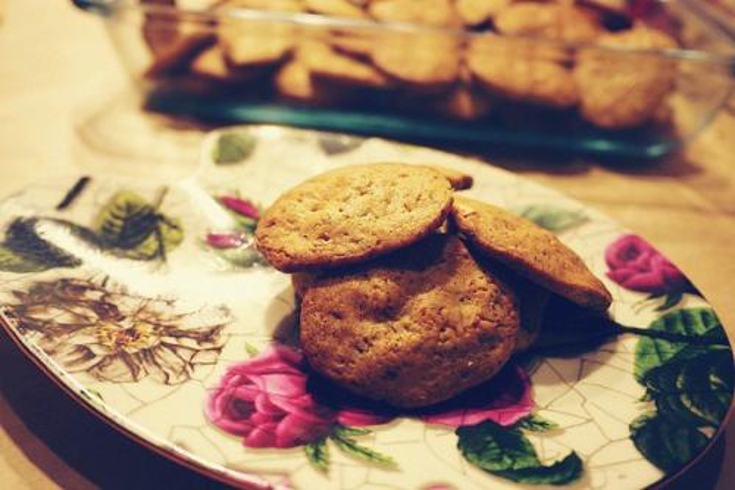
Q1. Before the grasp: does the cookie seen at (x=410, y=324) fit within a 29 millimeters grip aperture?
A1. no

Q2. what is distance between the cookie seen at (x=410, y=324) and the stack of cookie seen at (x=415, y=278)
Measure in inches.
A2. 0.6

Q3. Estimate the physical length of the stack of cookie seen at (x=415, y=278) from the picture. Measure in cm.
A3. 10.2

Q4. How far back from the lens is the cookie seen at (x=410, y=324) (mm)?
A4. 285

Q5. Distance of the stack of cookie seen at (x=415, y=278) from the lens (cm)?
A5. 29.1

